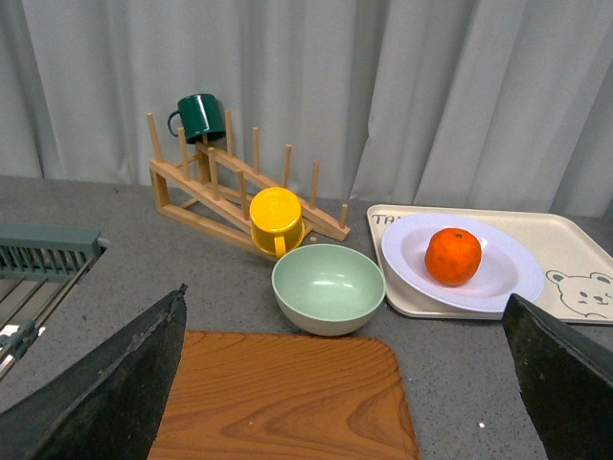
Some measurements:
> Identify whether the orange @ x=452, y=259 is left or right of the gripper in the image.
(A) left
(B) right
B
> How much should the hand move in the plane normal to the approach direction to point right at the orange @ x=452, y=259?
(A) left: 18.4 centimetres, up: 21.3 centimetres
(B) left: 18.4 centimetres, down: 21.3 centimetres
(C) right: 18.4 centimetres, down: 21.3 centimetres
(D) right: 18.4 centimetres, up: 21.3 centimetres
C
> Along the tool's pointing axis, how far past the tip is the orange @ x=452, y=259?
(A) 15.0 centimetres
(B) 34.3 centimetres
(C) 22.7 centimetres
B
